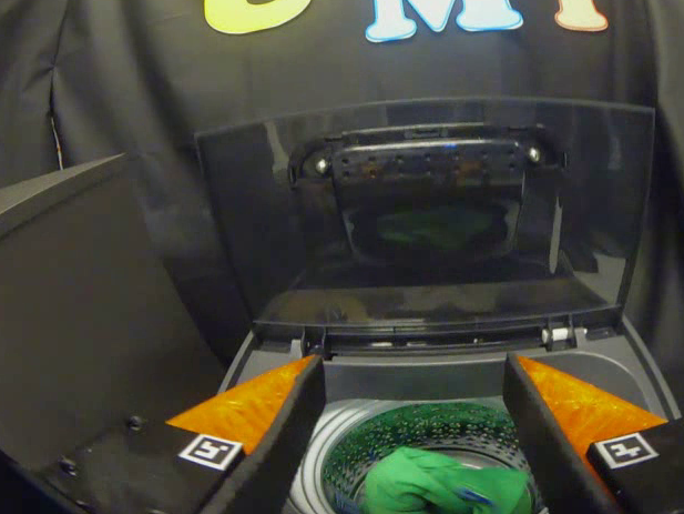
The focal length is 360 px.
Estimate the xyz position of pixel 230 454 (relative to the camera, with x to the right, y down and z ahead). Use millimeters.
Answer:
(-33, 59, 79)

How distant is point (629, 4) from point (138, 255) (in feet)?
3.865

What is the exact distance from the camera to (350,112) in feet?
0.800

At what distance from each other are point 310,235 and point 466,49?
0.638m

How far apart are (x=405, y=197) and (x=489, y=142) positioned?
0.251ft

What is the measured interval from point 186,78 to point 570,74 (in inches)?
35.57

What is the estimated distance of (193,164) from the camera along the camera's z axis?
2.611 feet

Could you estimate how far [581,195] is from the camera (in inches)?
9.01

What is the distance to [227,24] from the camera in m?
0.637

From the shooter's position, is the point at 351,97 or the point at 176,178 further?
the point at 176,178

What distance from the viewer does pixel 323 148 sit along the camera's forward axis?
261 millimetres

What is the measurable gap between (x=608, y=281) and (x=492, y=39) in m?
0.665

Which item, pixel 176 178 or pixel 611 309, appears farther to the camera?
pixel 176 178

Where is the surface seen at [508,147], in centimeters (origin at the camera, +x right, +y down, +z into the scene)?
(11.4, -8.7, 22.2)

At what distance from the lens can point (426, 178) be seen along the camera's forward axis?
0.246m

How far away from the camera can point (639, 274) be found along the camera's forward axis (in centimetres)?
74.5

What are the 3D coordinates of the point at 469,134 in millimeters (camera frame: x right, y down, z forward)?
(87, -98, 228)

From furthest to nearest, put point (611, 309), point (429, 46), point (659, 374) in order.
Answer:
point (429, 46) > point (611, 309) > point (659, 374)

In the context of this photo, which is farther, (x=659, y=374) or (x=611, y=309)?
(x=611, y=309)

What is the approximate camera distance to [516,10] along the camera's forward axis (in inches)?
21.72

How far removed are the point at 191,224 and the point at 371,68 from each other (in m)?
0.601

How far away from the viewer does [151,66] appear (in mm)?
676

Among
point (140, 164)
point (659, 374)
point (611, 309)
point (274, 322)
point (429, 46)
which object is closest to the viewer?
point (659, 374)
